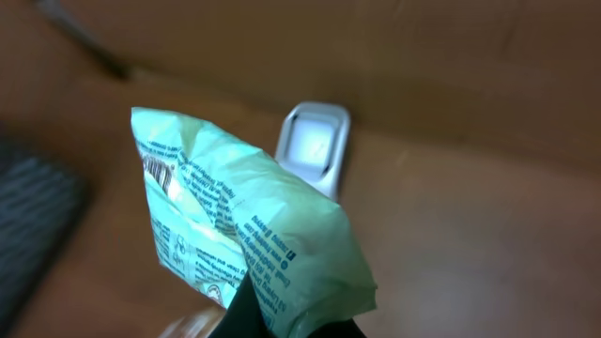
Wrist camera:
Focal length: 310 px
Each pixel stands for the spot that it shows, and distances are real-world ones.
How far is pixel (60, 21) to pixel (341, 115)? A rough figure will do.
68 cm
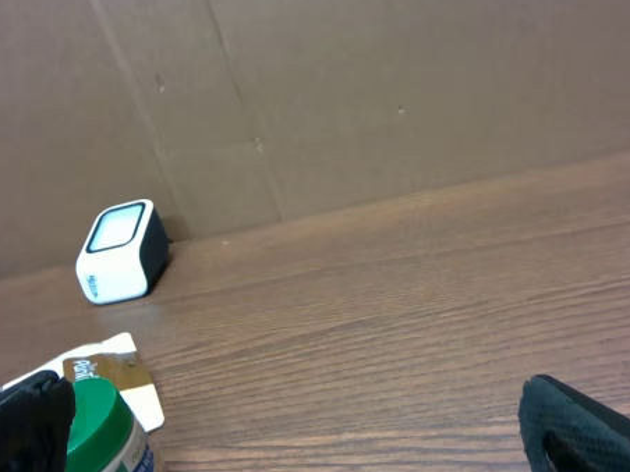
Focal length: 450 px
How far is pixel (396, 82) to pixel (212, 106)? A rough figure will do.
24 cm
